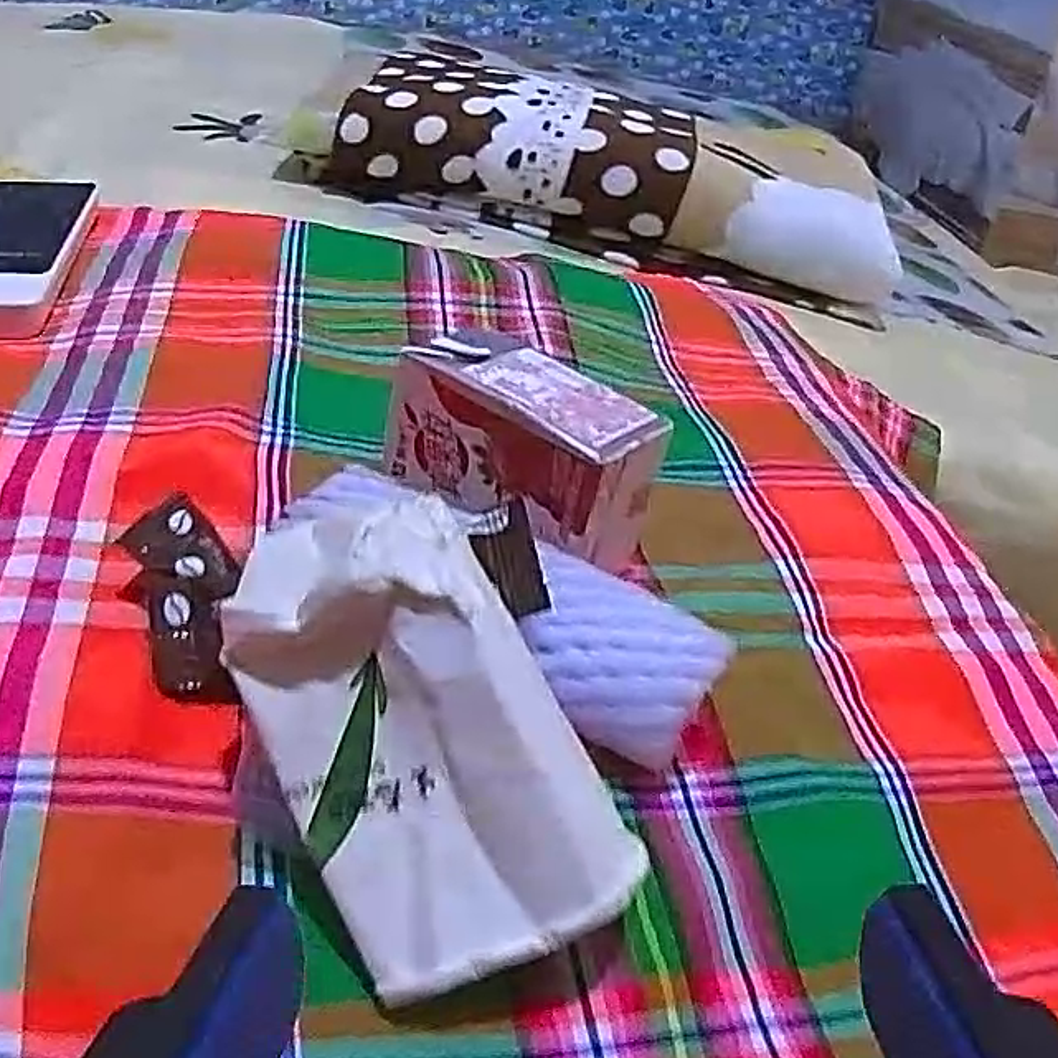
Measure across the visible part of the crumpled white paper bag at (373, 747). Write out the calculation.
Real size ≈ 5.4 cm
Edge pixels: (280, 793), (539, 667)
Size in the image = sqrt((539 - 280)^2 + (793 - 667)^2) = 288 px
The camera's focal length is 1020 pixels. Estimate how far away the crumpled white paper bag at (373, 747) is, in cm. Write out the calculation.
Depth = focal length * real size / size in the image = 1020 * 5.4 / 288 = 19.1 cm
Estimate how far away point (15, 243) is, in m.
0.34
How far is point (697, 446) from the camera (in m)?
0.37
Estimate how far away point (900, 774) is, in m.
0.26
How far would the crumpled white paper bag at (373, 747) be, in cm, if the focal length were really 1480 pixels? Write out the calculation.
Depth = focal length * real size / size in the image = 1480 * 5.4 / 288 = 27.8 cm
